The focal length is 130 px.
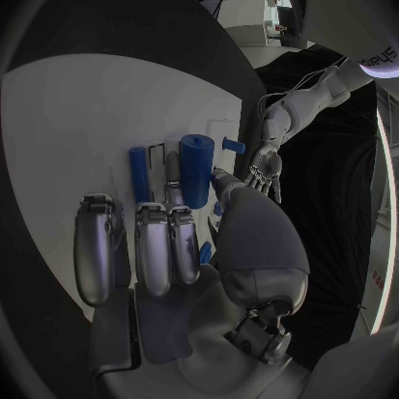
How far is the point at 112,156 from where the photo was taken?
93mm

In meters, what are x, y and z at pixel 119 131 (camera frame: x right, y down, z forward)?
(-0.067, -0.045, 0.091)

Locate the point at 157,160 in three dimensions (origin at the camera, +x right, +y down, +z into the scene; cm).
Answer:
(-4.4, -3.2, 13.0)

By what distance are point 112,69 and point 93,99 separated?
0.025 m

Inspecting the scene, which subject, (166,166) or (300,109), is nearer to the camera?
(166,166)

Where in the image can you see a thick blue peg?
[196, 170]

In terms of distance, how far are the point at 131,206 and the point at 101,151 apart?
54 millimetres

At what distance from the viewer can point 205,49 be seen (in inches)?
5.46

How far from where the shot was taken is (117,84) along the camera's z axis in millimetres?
76

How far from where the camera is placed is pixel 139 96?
95mm

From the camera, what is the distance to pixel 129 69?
3.10 inches

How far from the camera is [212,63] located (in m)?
0.159

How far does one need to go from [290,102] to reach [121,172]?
1.697 feet

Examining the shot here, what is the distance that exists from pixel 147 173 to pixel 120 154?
0.107ft

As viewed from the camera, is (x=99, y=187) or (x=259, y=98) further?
(x=259, y=98)

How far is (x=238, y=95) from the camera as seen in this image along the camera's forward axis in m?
0.259

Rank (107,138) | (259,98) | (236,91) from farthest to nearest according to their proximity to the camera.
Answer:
(259,98), (236,91), (107,138)

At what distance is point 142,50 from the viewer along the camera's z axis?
0.080 metres
